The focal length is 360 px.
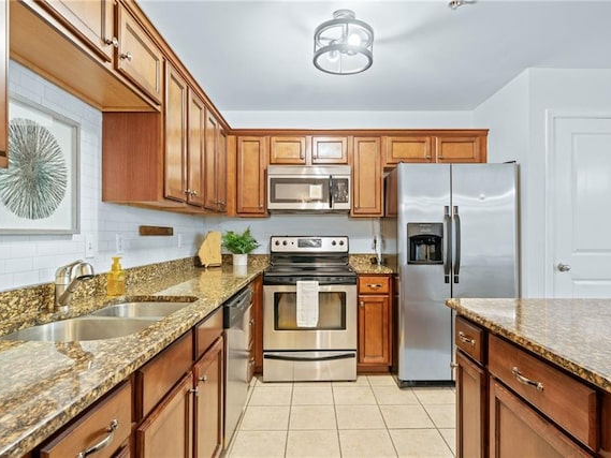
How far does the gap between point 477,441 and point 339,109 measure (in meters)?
3.01

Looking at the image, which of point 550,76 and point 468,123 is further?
point 468,123

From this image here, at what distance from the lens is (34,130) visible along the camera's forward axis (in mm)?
1451

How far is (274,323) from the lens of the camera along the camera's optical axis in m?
3.00

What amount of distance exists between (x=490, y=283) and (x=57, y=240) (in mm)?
2856

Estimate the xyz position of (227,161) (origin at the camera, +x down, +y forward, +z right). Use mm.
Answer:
(-637, 3405, -736)

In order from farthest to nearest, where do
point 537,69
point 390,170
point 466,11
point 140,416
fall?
point 390,170, point 537,69, point 466,11, point 140,416

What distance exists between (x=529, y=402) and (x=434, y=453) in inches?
47.2

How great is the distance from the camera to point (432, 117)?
3649 millimetres

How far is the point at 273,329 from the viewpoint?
3.00 m

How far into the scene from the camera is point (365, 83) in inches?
114

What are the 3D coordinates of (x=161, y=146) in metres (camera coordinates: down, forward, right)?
(-0.43, 1.88, -0.75)

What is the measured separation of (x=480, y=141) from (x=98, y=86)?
3.13m

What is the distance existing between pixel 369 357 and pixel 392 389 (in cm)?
33

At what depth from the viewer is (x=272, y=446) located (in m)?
2.09

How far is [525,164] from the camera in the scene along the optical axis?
2743 mm

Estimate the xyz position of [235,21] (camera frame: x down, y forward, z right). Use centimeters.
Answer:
(-120, 210, -40)

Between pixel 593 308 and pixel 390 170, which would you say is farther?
pixel 390 170

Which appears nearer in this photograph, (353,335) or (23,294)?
(23,294)

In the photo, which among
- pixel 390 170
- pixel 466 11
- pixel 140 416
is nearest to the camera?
pixel 140 416

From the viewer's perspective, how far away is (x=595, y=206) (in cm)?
271

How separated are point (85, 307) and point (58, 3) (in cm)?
115

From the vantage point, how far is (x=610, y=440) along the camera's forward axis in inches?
30.7
